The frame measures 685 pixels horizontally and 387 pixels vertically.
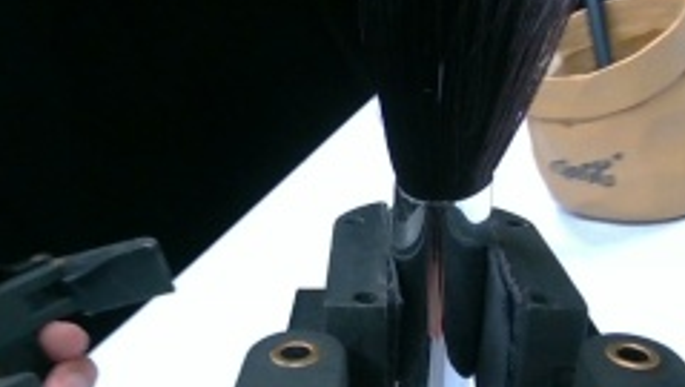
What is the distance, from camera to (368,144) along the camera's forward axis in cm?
53.3

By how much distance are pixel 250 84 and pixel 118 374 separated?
885 millimetres

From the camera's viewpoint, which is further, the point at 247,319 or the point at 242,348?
the point at 247,319

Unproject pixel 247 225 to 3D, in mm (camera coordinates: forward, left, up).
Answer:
(529, 79, -27)

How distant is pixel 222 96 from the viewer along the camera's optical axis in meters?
1.205

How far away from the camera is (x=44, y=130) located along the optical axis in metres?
1.010

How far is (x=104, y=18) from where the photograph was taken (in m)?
1.067

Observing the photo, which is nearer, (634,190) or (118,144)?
(634,190)

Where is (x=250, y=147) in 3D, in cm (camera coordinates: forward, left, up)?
(123.9, 17.8, 8.8)

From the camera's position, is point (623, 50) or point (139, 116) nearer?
point (623, 50)

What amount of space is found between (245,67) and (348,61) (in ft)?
0.848

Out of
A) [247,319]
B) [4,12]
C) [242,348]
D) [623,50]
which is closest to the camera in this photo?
[623,50]

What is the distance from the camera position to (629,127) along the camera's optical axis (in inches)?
9.29

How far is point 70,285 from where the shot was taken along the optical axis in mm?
234

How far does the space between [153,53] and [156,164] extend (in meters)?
0.195

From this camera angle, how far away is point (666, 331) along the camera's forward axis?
210 mm

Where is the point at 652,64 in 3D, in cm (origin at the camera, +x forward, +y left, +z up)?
(22.5, -11.3, 4.7)

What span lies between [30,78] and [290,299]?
80.0cm

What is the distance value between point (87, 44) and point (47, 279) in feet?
3.001

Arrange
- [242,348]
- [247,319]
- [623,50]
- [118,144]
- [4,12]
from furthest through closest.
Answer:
[118,144], [4,12], [247,319], [242,348], [623,50]

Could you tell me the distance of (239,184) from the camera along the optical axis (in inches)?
48.08

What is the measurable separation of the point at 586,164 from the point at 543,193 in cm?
7.0

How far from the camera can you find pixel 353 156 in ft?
1.740
